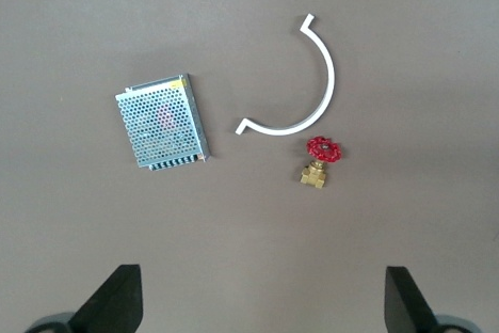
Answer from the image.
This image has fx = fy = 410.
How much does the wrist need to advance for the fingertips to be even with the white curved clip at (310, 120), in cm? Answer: 43.3 centimetres
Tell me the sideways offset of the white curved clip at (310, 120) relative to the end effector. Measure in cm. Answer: 4.0 centimetres right
